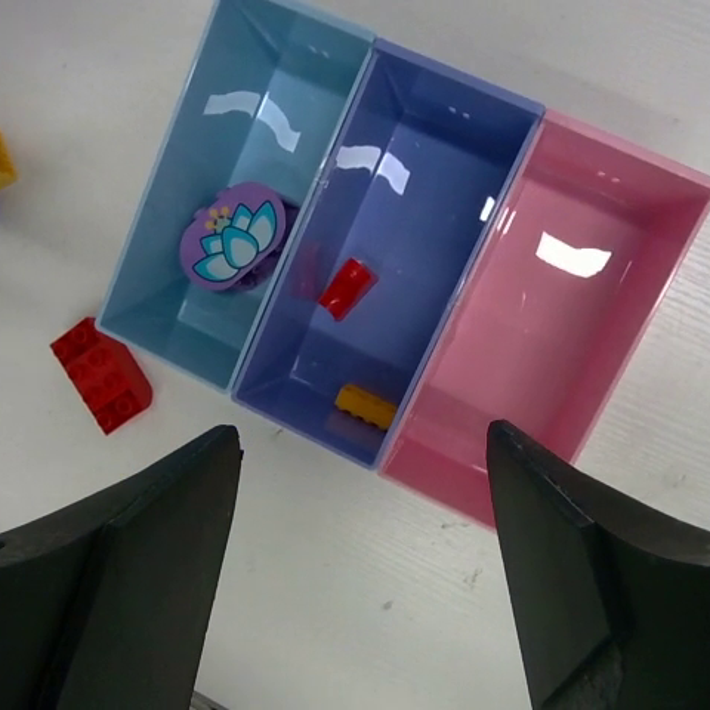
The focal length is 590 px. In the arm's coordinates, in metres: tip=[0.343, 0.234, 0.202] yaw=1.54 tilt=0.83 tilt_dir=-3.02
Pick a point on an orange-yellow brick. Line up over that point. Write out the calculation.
Orange-yellow brick: pixel (355, 400)
Spot straight below the gripper: (411, 391)
Offset right in the image: about -0.037 m
Offset up in the image: about -0.010 m
Image right, in the arm's axes = (cos(yaw), sin(yaw)) = (cos(1.54), sin(1.54)) = (0.031, 1.000)
Image up, in the arm's axes = (-sin(yaw), cos(yaw)) = (-1.000, 0.031)
Move = offset right * image right + offset up * image up = -0.037 * (0.031, 1.000) + (-0.010) * (-1.000, 0.031) = (0.009, -0.037) m
Goal = tip + move = (0.343, 0.234) + (0.009, -0.037) = (0.352, 0.197) m
Length of the move = sqrt(0.009^2 + (-0.037)^2) = 0.038 m
Lined up before the move (within 0.02 m)? 0.038 >= 0.02, so no
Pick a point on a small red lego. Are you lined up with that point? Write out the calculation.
Small red lego: pixel (102, 369)
Spot straight below the gripper: (411, 391)
Offset right in the image: about -0.184 m
Offset up in the image: about 0.005 m
Image right, in the arm's axes = (cos(yaw), sin(yaw)) = (cos(1.54), sin(1.54)) = (0.031, 1.000)
Image up, in the arm's axes = (-sin(yaw), cos(yaw)) = (-1.000, 0.031)
Move = offset right * image right + offset up * image up = -0.184 * (0.031, 1.000) + 0.005 * (-1.000, 0.031) = (-0.011, -0.184) m
Goal = tip + move = (0.343, 0.234) + (-0.011, -0.184) = (0.332, 0.050) m
Length of the move = sqrt((-0.011)^2 + (-0.184)^2) = 0.184 m
Lined up (within 0.02 m)? 0.184 >= 0.02, so no
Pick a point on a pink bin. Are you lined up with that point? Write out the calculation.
Pink bin: pixel (602, 215)
Spot straight below the gripper: (411, 391)
Offset right in the image: about 0.089 m
Offset up in the image: about 0.083 m
Image right, in the arm's axes = (cos(yaw), sin(yaw)) = (cos(1.54), sin(1.54)) = (0.031, 1.000)
Image up, in the arm's axes = (-sin(yaw), cos(yaw)) = (-1.000, 0.031)
Move = offset right * image right + offset up * image up = 0.089 * (0.031, 1.000) + 0.083 * (-1.000, 0.031) = (-0.080, 0.092) m
Goal = tip + move = (0.343, 0.234) + (-0.080, 0.092) = (0.263, 0.326) m
Length of the move = sqrt((-0.080)^2 + 0.092^2) = 0.122 m
Lined up (within 0.02 m)? 0.122 >= 0.02, so no
